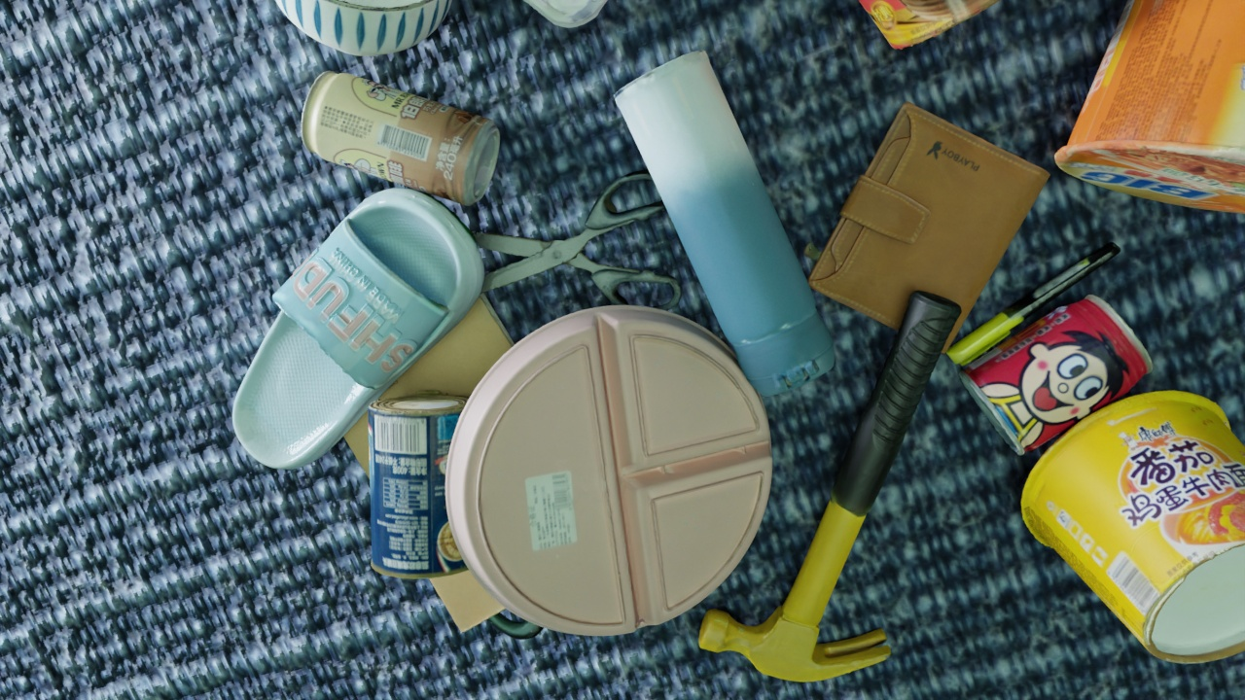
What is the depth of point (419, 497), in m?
0.56
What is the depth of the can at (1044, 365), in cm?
56.6
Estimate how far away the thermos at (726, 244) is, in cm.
56.9
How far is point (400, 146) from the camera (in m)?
0.55
